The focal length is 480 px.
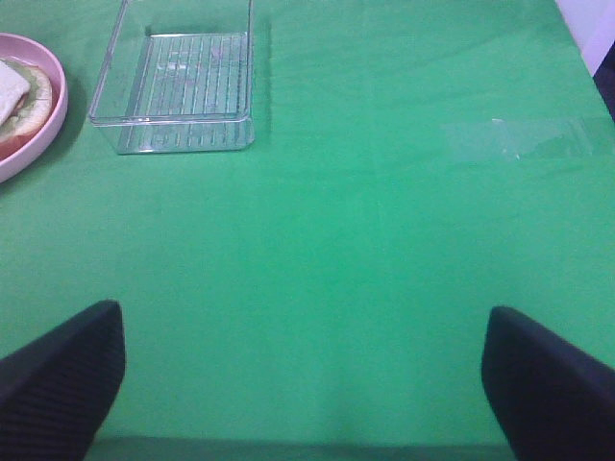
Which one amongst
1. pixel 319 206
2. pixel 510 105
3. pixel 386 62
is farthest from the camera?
pixel 386 62

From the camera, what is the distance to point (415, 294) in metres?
0.352

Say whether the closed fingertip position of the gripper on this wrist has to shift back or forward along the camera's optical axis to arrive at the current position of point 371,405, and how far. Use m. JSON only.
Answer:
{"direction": "forward", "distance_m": 0.191}

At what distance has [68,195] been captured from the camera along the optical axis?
40.9 centimetres

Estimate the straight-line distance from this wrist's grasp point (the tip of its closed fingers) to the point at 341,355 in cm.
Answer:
22.0

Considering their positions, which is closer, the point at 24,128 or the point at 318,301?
the point at 318,301

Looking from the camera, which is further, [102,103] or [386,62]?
[386,62]

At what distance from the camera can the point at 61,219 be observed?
1.296 feet

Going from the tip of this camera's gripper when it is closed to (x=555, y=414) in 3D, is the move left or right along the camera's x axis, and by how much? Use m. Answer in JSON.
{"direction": "right", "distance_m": 0.047}

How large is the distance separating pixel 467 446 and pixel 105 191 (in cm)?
33.4

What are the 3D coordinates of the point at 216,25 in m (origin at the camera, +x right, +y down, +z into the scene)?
(-0.102, -0.210, 0.540)

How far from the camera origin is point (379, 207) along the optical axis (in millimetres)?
395

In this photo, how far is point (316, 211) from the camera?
394mm

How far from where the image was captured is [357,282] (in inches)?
14.11

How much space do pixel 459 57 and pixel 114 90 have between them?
34.6cm

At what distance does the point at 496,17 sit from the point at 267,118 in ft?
0.949

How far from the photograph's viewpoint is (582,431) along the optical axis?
8.4 centimetres

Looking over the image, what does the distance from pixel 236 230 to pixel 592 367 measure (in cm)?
31.6

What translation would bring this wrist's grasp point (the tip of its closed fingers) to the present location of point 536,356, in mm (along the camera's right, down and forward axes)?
(46, -2, -22)

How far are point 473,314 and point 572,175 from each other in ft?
0.537

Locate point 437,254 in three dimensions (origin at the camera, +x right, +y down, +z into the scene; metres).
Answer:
(0.100, 0.031, 0.370)

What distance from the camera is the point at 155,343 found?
1.106ft

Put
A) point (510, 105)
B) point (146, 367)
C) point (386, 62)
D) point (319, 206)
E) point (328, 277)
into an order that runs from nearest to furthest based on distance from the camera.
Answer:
1. point (146, 367)
2. point (328, 277)
3. point (319, 206)
4. point (510, 105)
5. point (386, 62)

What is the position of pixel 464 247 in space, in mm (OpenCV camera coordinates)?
(121, 26, 374)

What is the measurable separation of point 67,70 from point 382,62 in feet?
1.065

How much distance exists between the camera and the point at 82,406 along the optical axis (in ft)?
0.325

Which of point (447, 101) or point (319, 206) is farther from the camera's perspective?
point (447, 101)
